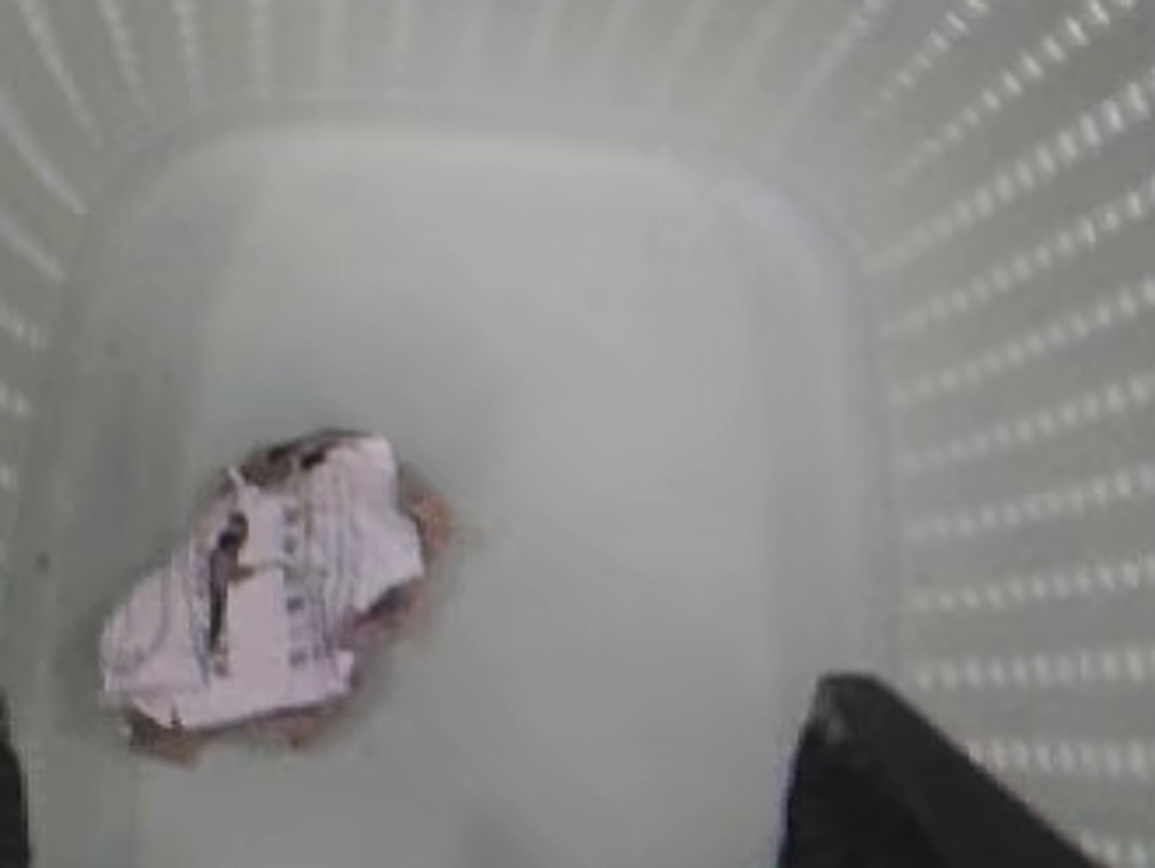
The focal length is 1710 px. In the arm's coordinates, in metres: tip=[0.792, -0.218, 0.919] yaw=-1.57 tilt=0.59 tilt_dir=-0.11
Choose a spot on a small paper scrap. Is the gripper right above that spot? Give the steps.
Small paper scrap: pixel (295, 561)
Going straight down, the gripper lands at: (326, 687)
Gap right in the image ~ -0.004 m
Gap up in the image ~ 0.017 m
Image right, in the arm's axes = (cos(yaw), sin(yaw)) = (cos(-1.57), sin(-1.57)) = (0.001, -1.000)
Image up, in the arm's axes = (-sin(yaw), cos(yaw)) = (1.000, 0.001)
Move = gap right * image right + gap up * image up = -0.004 * (0.001, -1.000) + 0.017 * (1.000, 0.001) = (0.017, 0.004) m
Goal = tip + move = (0.792, -0.218) + (0.017, 0.004) = (0.809, -0.214) m
Length of the move = sqrt(0.017**2 + 0.004**2) = 0.017 m
Lined up (within 0.02 m)? 0.017 < 0.02, so yes
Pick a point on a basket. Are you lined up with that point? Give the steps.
Basket: pixel (778, 201)
Going straight down, the gripper lands at: (326, 687)
Gap right in the image ~ 0.072 m
Gap up in the image ~ 0.074 m
Image right, in the arm's axes = (cos(yaw), sin(yaw)) = (cos(-1.57), sin(-1.57)) = (0.001, -1.000)
Image up, in the arm's axes = (-sin(yaw), cos(yaw)) = (1.000, 0.001)
Move = gap right * image right + gap up * image up = 0.072 * (0.001, -1.000) + 0.074 * (1.000, 0.001) = (0.074, -0.072) m
Goal = tip + move = (0.792, -0.218) + (0.074, -0.072) = (0.866, -0.290) m
Length of the move = sqrt(0.074**2 + (-0.072)**2) = 0.103 m
Lined up (within 0.02 m)? 0.103 >= 0.02, so no
